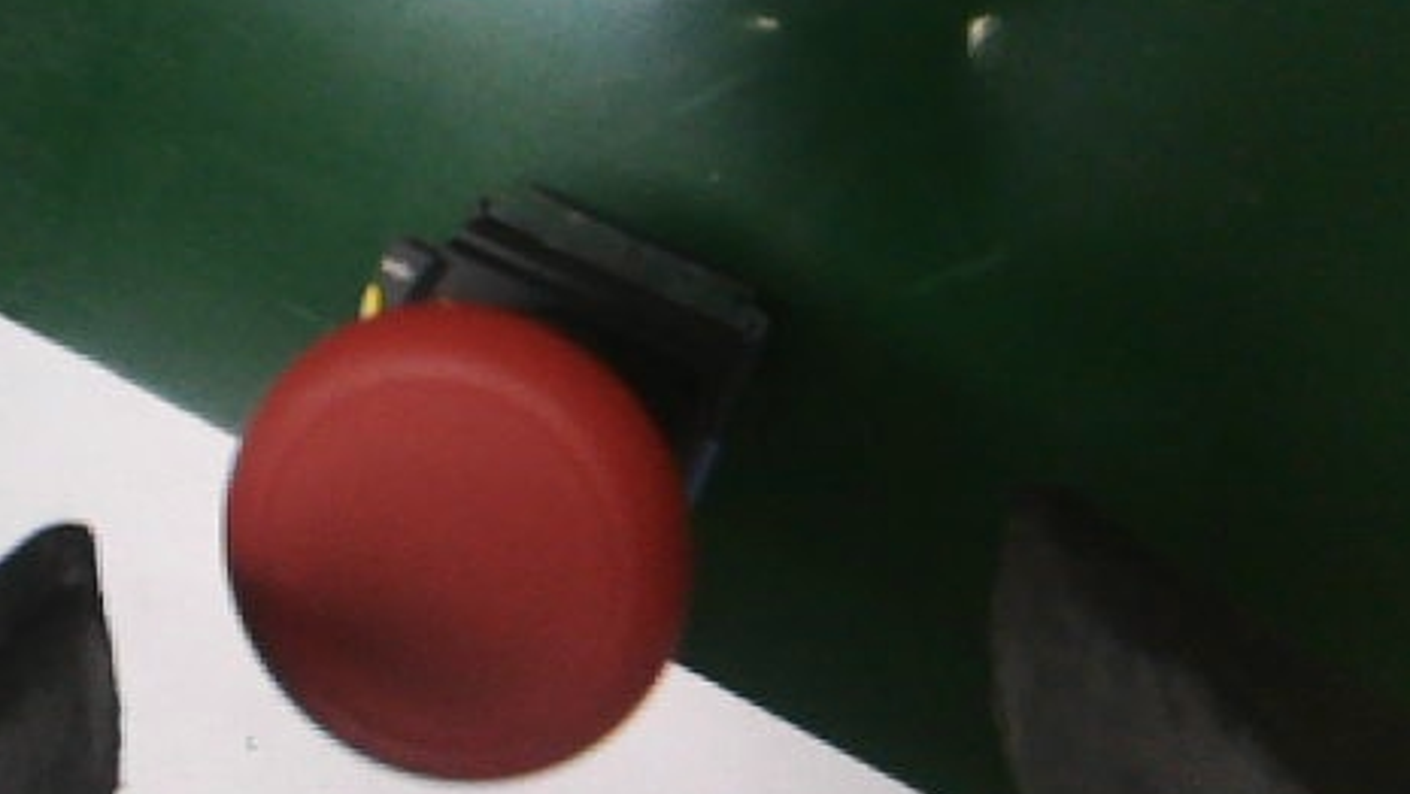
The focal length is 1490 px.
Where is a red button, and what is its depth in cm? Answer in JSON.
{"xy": [459, 525], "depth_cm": 10.0}
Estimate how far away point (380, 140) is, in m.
0.197
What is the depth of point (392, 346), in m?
0.102
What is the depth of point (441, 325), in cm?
10.3
